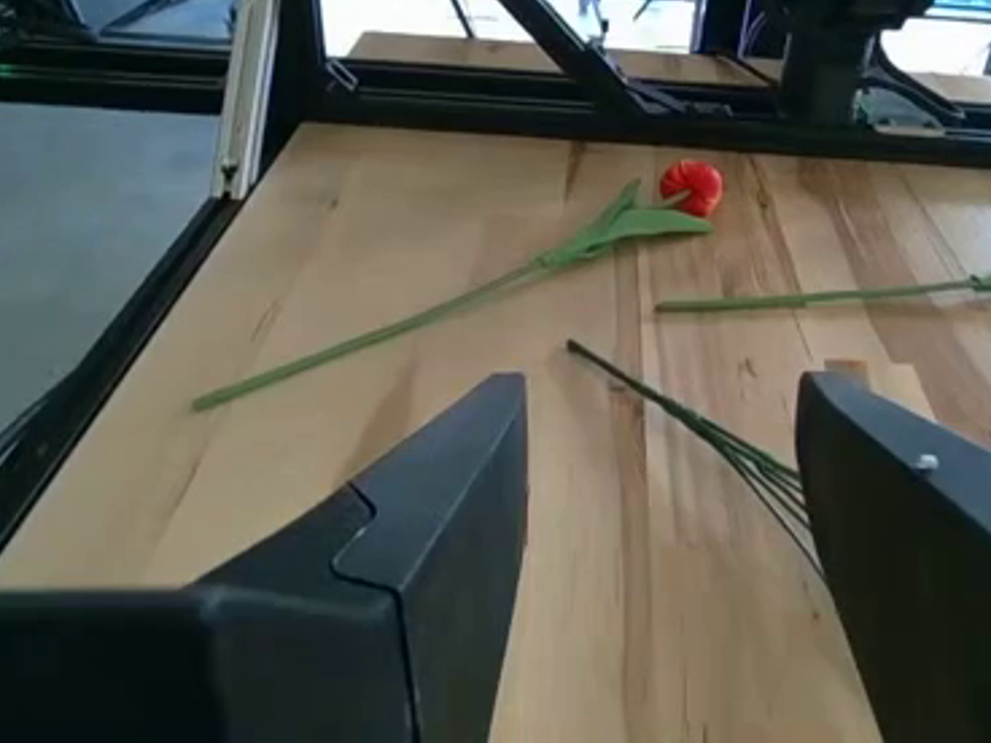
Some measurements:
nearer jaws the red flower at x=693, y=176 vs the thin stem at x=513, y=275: the thin stem
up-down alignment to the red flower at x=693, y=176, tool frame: 3.0 inches down
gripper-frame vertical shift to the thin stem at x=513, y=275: 4.4 inches down
